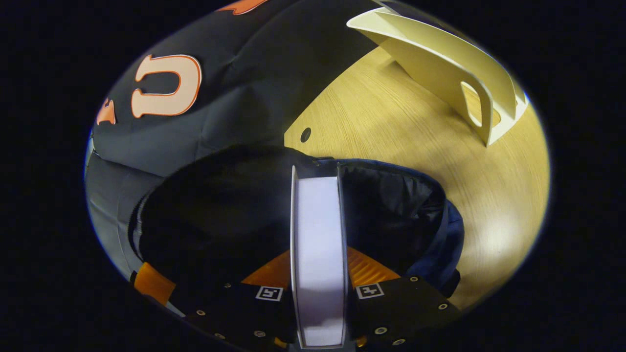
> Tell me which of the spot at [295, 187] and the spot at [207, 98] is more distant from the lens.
spot at [207, 98]
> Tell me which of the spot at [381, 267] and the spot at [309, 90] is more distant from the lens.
spot at [309, 90]
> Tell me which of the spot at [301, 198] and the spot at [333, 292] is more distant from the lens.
spot at [301, 198]
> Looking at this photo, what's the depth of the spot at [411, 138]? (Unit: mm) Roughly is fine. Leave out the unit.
219
